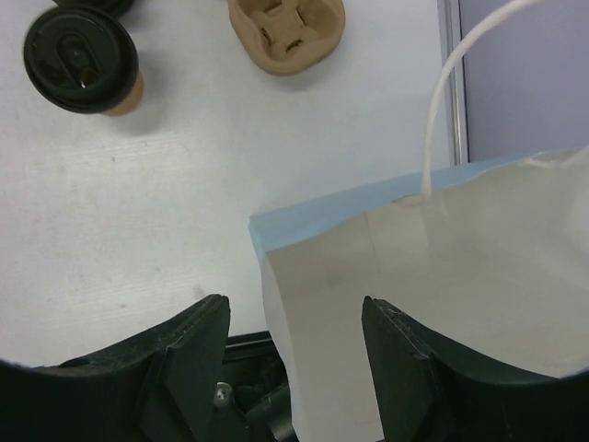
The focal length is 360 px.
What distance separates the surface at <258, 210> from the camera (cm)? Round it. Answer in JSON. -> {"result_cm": 43}
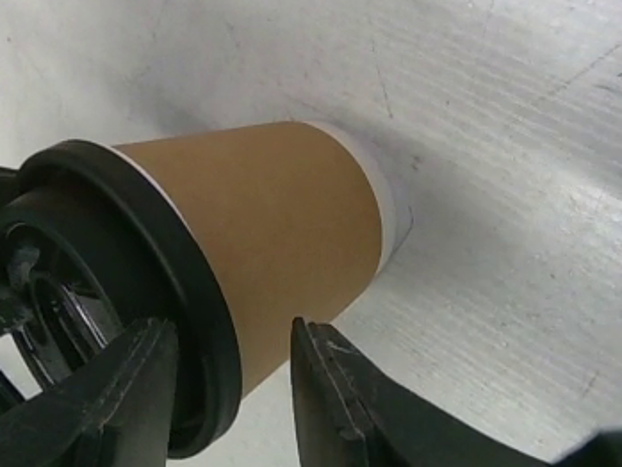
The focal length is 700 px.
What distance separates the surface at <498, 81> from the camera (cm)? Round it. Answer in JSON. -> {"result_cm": 19}
